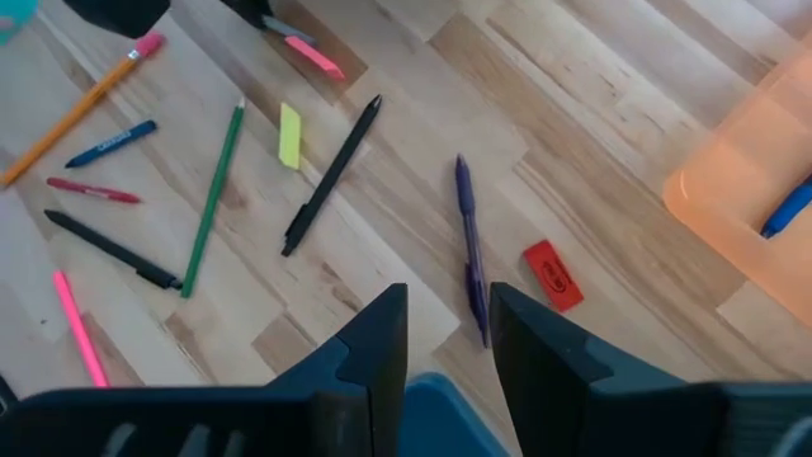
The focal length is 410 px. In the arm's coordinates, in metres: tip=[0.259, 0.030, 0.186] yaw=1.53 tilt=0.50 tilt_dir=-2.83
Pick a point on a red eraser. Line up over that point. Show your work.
Red eraser: pixel (560, 286)
Going straight down, the gripper lands at: (477, 283)
Offset right in the picture ~ 0.057 m
Offset up in the picture ~ -0.002 m
Picture right, in the arm's axes = (cos(yaw), sin(yaw)) = (cos(1.53), sin(1.53)) = (0.041, 0.999)
Picture up, in the arm's axes = (-sin(yaw), cos(yaw)) = (-0.999, 0.041)
Move = offset right * picture right + offset up * picture up = 0.057 * (0.041, 0.999) + (-0.002) * (-0.999, 0.041) = (0.004, 0.057) m
Target = tip + move = (0.259, 0.030) + (0.004, 0.057) = (0.263, 0.087) m
Length of the move = sqrt(0.004**2 + 0.057**2) = 0.057 m
Already lined up (within 0.02 m)? 0.057 >= 0.02, so no
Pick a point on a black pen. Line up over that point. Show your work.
Black pen: pixel (308, 210)
Going straight down, the gripper lands at: (477, 283)
Offset right in the picture ~ -0.128 m
Offset up in the picture ~ 0.055 m
Picture right, in the arm's axes = (cos(yaw), sin(yaw)) = (cos(1.53), sin(1.53)) = (0.041, 0.999)
Picture up, in the arm's axes = (-sin(yaw), cos(yaw)) = (-0.999, 0.041)
Move = offset right * picture right + offset up * picture up = -0.128 * (0.041, 0.999) + 0.055 * (-0.999, 0.041) = (-0.060, -0.126) m
Target = tip + move = (0.259, 0.030) + (-0.060, -0.126) = (0.199, -0.096) m
Length of the move = sqrt((-0.060)**2 + (-0.126)**2) = 0.140 m
Already lined up (within 0.02 m)? 0.140 >= 0.02, so no
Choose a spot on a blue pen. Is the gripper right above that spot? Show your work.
Blue pen: pixel (145, 127)
Going straight down, the gripper lands at: (477, 283)
Offset right in the picture ~ -0.274 m
Offset up in the picture ~ 0.127 m
Picture right, in the arm's axes = (cos(yaw), sin(yaw)) = (cos(1.53), sin(1.53)) = (0.041, 0.999)
Picture up, in the arm's axes = (-sin(yaw), cos(yaw)) = (-0.999, 0.041)
Move = offset right * picture right + offset up * picture up = -0.274 * (0.041, 0.999) + 0.127 * (-0.999, 0.041) = (-0.138, -0.269) m
Target = tip + move = (0.259, 0.030) + (-0.138, -0.269) = (0.121, -0.239) m
Length of the move = sqrt((-0.138)**2 + (-0.269)**2) = 0.302 m
Lined up (within 0.02 m)? 0.302 >= 0.02, so no
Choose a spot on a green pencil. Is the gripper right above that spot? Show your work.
Green pencil: pixel (221, 173)
Going straight down, the gripper lands at: (477, 283)
Offset right in the picture ~ -0.205 m
Offset up in the picture ~ 0.087 m
Picture right, in the arm's axes = (cos(yaw), sin(yaw)) = (cos(1.53), sin(1.53)) = (0.041, 0.999)
Picture up, in the arm's axes = (-sin(yaw), cos(yaw)) = (-0.999, 0.041)
Move = offset right * picture right + offset up * picture up = -0.205 * (0.041, 0.999) + 0.087 * (-0.999, 0.041) = (-0.095, -0.201) m
Target = tip + move = (0.259, 0.030) + (-0.095, -0.201) = (0.164, -0.171) m
Length of the move = sqrt((-0.095)**2 + (-0.201)**2) = 0.222 m
Lined up (within 0.02 m)? 0.222 >= 0.02, so no
